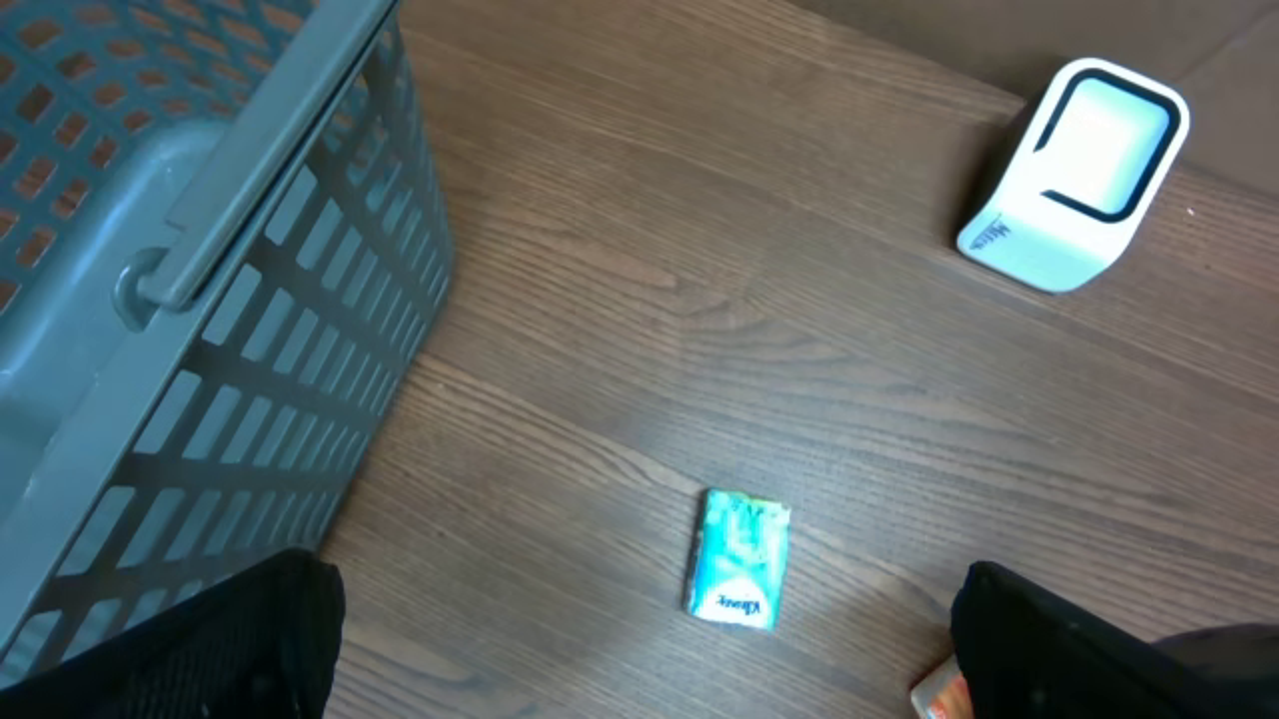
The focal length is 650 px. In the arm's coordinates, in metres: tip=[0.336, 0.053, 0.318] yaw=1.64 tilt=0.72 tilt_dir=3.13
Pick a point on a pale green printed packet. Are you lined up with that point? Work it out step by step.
Pale green printed packet: pixel (744, 538)
Where the gripper would land if lowered straight down: (604, 548)
Error right in the picture: about 0.083 m
Error up in the picture: about 0.006 m
Picture right, in the arm's axes = (cos(yaw), sin(yaw)) = (cos(1.64), sin(1.64)) = (-0.069, 0.998)
Picture up, in the arm's axes = (-sin(yaw), cos(yaw)) = (-0.998, -0.069)
Move = error right * picture right + error up * picture up = 0.083 * (-0.069, 0.998) + 0.006 * (-0.998, -0.069) = (-0.012, 0.082) m
Goal = tip + move = (0.336, 0.053) + (-0.012, 0.082) = (0.324, 0.135) m
Length of the move = sqrt((-0.012)^2 + 0.082^2) = 0.083 m
Lined up (within 0.02 m)? 0.083 >= 0.02, so no
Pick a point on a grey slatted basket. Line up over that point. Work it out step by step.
Grey slatted basket: pixel (228, 248)
Where the gripper would land if lowered straight down: (604, 548)
Error right in the picture: about -0.100 m
Error up in the picture: about 0.076 m
Picture right, in the arm's axes = (cos(yaw), sin(yaw)) = (cos(1.64), sin(1.64)) = (-0.069, 0.998)
Picture up, in the arm's axes = (-sin(yaw), cos(yaw)) = (-0.998, -0.069)
Move = error right * picture right + error up * picture up = -0.100 * (-0.069, 0.998) + 0.076 * (-0.998, -0.069) = (-0.069, -0.105) m
Goal = tip + move = (0.336, 0.053) + (-0.069, -0.105) = (0.267, -0.052) m
Length of the move = sqrt((-0.069)^2 + (-0.105)^2) = 0.126 m
Already lined up (within 0.02 m)? 0.126 >= 0.02, so no
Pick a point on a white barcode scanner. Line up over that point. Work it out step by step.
White barcode scanner: pixel (1050, 230)
Where the gripper would land if lowered straight down: (604, 548)
Error right in the picture: about 0.278 m
Error up in the picture: about 0.197 m
Picture right, in the arm's axes = (cos(yaw), sin(yaw)) = (cos(1.64), sin(1.64)) = (-0.069, 0.998)
Picture up, in the arm's axes = (-sin(yaw), cos(yaw)) = (-0.998, -0.069)
Move = error right * picture right + error up * picture up = 0.278 * (-0.069, 0.998) + 0.197 * (-0.998, -0.069) = (-0.216, 0.264) m
Goal = tip + move = (0.336, 0.053) + (-0.216, 0.264) = (0.120, 0.317) m
Length of the move = sqrt((-0.216)^2 + 0.264^2) = 0.341 m
Already lined up (within 0.02 m)? 0.341 >= 0.02, so no
